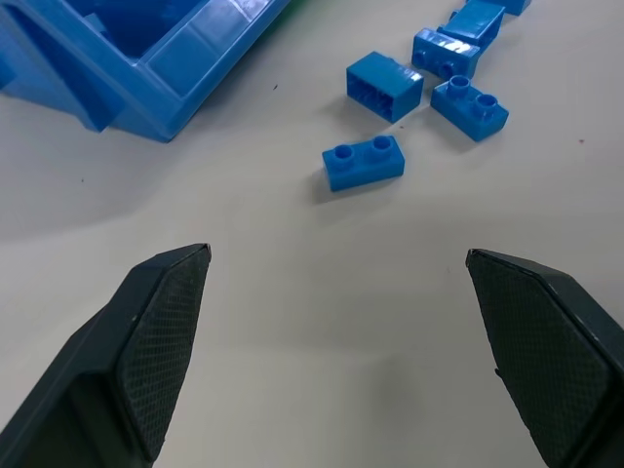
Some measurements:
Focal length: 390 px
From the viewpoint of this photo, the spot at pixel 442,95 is 7 in away.
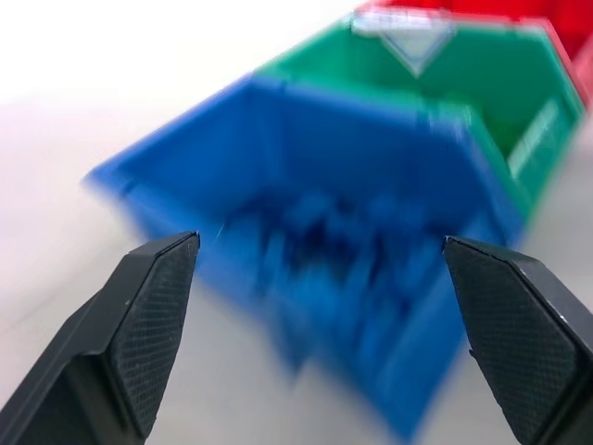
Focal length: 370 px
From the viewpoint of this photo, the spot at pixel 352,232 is 8 in away.
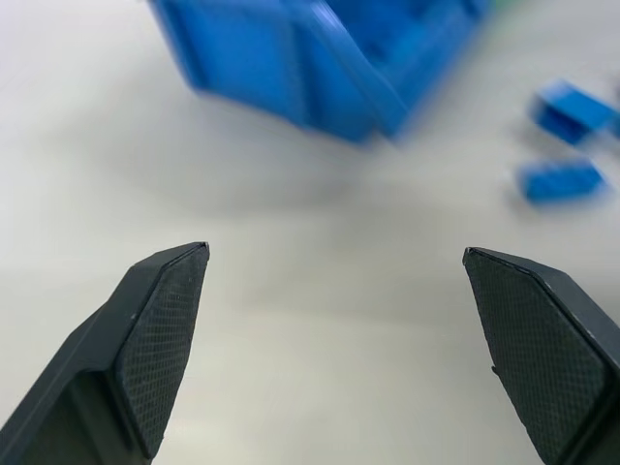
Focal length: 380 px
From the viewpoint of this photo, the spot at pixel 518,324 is 3 in away.
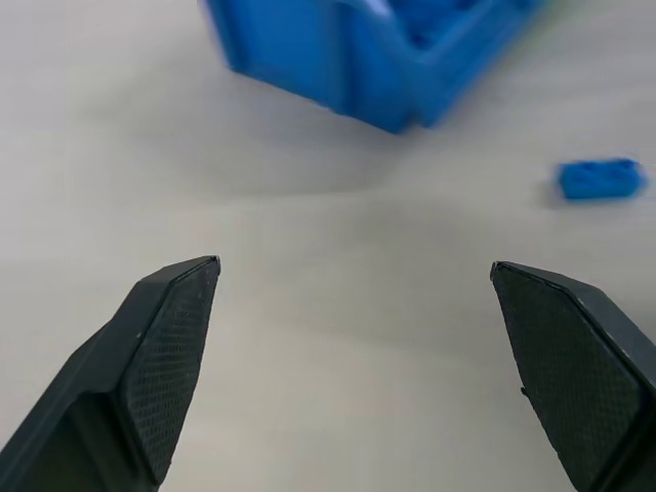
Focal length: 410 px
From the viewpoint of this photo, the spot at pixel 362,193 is 8 in away.
